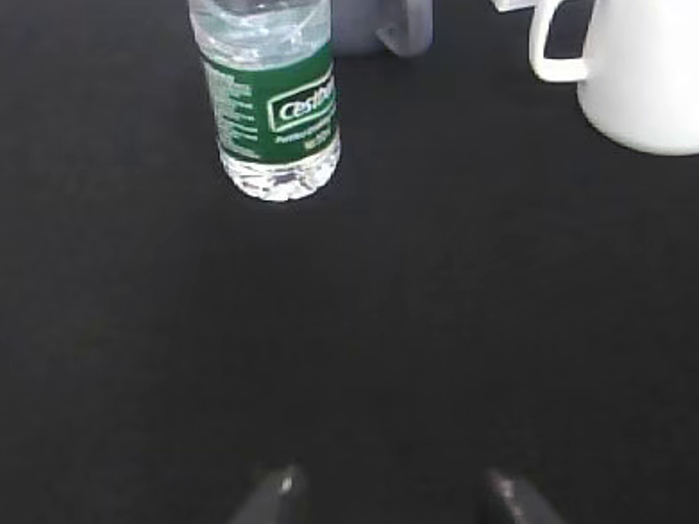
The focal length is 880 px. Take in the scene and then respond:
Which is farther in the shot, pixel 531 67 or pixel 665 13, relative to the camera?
pixel 531 67

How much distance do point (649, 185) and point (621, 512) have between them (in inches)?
6.95

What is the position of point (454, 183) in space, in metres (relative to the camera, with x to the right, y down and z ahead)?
(0.051, -0.038, 0.423)

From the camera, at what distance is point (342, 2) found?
1.561 ft

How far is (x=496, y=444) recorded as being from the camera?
12.58 inches

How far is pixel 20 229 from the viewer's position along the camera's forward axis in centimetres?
41.2

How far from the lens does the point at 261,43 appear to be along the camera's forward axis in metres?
0.362

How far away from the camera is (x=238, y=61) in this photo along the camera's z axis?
366 mm

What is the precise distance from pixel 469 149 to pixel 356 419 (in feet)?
0.558

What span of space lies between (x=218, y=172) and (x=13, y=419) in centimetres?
15.6

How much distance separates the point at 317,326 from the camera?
363 mm

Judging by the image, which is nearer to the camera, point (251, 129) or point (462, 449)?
point (462, 449)

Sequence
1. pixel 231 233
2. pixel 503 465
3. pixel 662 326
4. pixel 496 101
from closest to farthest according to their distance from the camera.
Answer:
pixel 503 465 < pixel 662 326 < pixel 231 233 < pixel 496 101

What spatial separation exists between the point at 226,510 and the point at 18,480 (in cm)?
7.8

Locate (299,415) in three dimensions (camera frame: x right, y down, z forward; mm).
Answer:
(-19, 59, 332)

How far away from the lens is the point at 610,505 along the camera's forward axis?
0.300 m

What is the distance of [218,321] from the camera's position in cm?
36.8

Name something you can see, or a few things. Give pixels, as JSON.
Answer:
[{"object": "water bottle", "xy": [265, 50]}]
